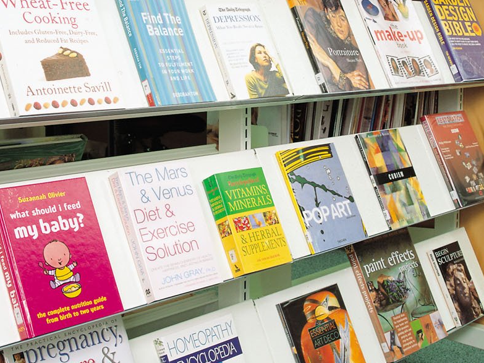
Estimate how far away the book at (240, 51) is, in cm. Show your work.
Endpoints: (228, 3), (262, 98)
Actual span ~ 24.2 cm
Span in the image = sqrt((262 - 228)**2 + (98 - 3)**2) = 101 px
Focal length ~ 730 px
Depth = focal length * actual span / span in the image = 730 * 24.2 / 101 = 174.9 cm
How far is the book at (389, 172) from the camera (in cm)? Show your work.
Endpoints: (377, 131), (411, 224)
Actual span ~ 29.5 cm
Span in the image = sqrt((411 - 377)**2 + (224 - 131)**2) = 99 px
Depth = focal length * actual span / span in the image = 730 * 29.5 / 99 = 217.5 cm
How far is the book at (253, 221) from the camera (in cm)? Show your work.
Endpoints: (230, 171), (263, 269)
Actual span ~ 24.5 cm
Span in the image = sqrt((263 - 230)**2 + (269 - 171)**2) = 103 px
Depth = focal length * actual span / span in the image = 730 * 24.5 / 103 = 173.6 cm
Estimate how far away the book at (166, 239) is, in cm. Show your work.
Endpoints: (146, 164), (187, 292)
Actual span ~ 28.7 cm
Span in the image = sqrt((187 - 146)**2 + (292 - 164)**2) = 134 px
Depth = focal length * actual span / span in the image = 730 * 28.7 / 134 = 156.4 cm
